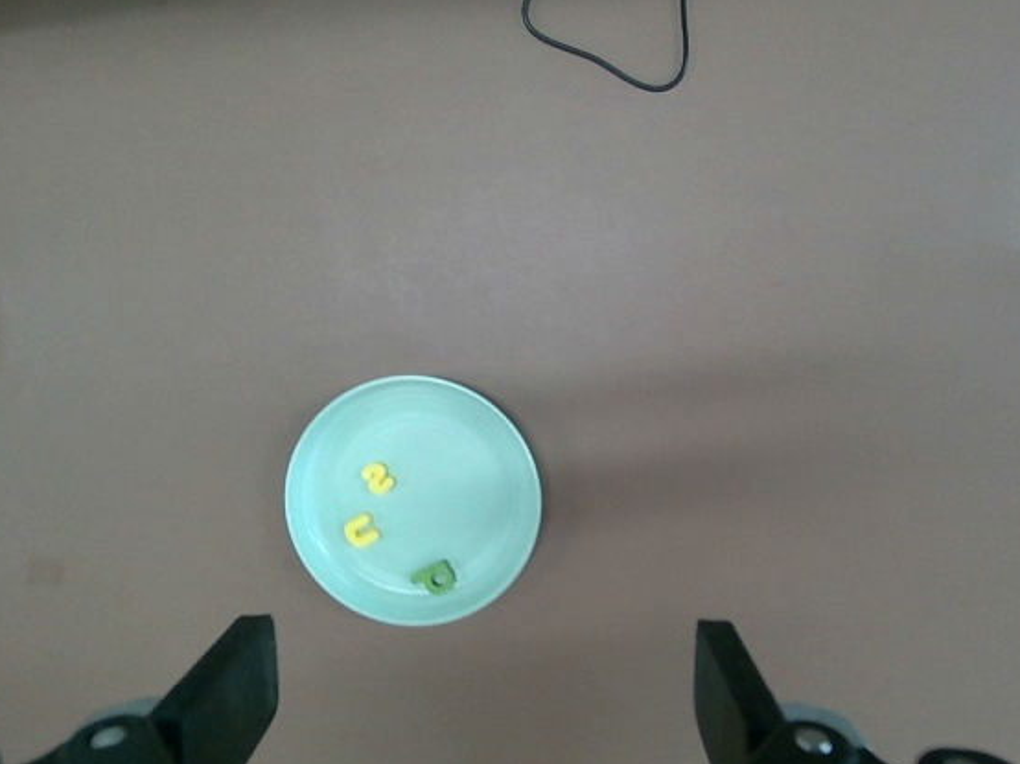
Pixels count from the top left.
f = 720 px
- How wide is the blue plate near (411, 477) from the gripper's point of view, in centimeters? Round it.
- 20 cm
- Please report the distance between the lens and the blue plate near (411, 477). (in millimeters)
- 572 mm
